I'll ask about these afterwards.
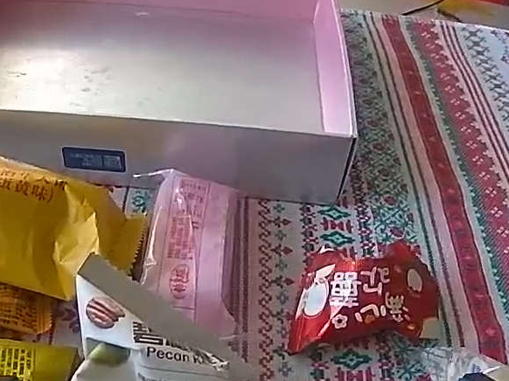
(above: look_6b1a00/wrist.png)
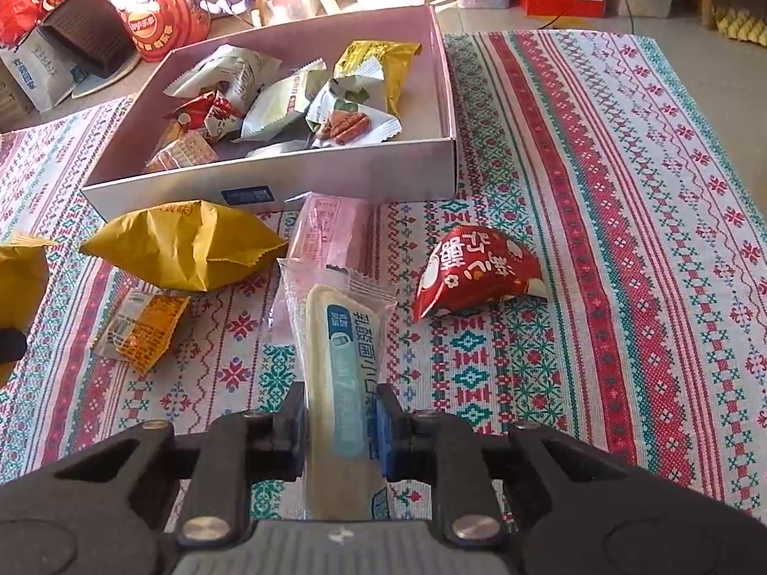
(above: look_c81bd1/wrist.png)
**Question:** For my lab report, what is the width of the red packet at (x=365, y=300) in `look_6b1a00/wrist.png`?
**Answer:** 34 millimeters

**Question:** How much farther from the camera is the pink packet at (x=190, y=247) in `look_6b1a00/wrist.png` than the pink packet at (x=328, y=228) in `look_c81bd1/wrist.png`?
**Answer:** 38 millimeters

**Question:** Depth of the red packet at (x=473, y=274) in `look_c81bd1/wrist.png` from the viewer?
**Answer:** 196 millimeters

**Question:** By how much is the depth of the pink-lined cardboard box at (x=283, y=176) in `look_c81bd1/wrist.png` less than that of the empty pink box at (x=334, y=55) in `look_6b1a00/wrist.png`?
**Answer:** 115 millimeters

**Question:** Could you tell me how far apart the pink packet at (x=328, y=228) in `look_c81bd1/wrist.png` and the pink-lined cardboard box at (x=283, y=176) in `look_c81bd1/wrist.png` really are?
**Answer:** 48 millimeters

